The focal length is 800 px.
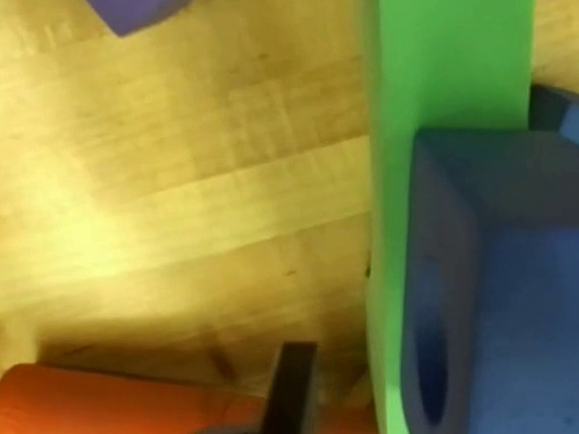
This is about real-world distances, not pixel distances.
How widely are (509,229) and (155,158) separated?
0.173 m

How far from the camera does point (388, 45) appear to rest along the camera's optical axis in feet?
0.624

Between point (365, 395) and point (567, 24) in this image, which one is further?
point (365, 395)

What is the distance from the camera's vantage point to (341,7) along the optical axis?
0.261 meters

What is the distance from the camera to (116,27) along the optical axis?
7.48 inches

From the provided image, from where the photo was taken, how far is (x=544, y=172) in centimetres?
15.5

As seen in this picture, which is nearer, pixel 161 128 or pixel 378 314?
pixel 378 314

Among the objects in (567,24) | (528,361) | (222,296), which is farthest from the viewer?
(222,296)

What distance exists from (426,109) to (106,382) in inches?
5.92

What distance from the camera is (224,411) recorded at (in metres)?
0.264

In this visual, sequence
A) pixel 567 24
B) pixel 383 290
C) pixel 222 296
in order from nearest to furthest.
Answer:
pixel 383 290 < pixel 567 24 < pixel 222 296

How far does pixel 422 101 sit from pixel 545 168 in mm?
46

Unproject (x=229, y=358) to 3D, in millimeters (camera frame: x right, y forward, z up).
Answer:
(-22, 298, -53)

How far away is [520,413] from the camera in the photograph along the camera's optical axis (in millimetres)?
132

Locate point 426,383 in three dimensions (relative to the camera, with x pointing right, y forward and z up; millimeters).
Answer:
(32, 180, -38)

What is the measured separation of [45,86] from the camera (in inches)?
10.65

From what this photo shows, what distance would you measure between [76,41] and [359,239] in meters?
0.111

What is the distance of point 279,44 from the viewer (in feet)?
0.868

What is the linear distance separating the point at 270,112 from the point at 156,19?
0.211 ft

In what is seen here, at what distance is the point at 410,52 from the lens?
19.1 centimetres

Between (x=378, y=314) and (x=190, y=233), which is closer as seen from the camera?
(x=378, y=314)

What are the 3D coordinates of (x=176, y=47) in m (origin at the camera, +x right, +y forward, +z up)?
(-0.035, 0.265, 0.053)

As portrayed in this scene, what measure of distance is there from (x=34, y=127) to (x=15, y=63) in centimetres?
2.0
